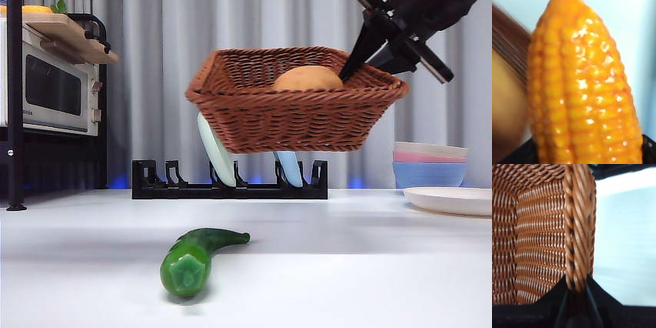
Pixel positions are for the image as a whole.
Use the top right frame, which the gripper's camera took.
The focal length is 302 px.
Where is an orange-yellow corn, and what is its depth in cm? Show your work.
Location: (582, 125)
Edge pixels: (530, 124), (635, 113)
Apparent size = √((635 - 530)² + (124 - 113)²) = 106 px
Real size ≈ 4.1 cm
Depth = focal length × real size / apparent size = 302 × 4.1 / 106 = 11.7 cm
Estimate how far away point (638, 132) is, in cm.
11.9
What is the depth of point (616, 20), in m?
0.55
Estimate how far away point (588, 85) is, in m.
0.11
